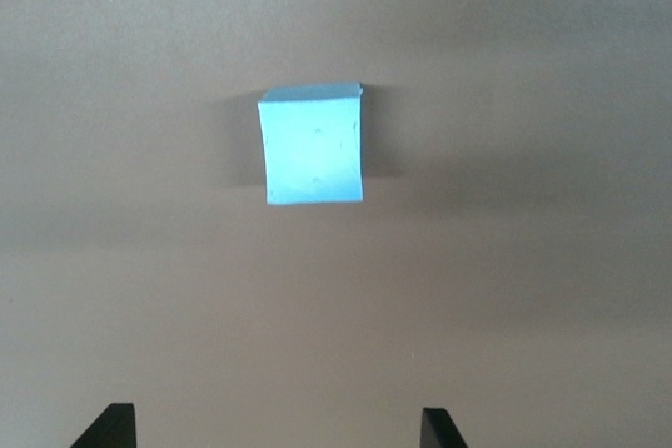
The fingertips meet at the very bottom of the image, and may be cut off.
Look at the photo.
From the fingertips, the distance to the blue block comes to 173 mm.
